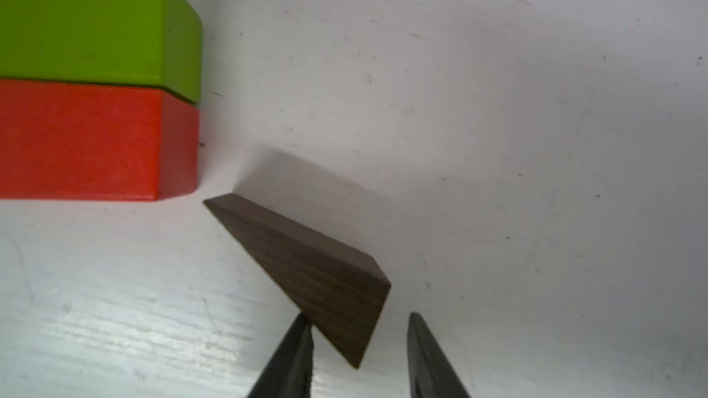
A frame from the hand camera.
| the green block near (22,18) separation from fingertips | 5 in. |
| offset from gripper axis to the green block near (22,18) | 3 in left / 3 in up. |
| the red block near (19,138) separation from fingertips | 4 in. |
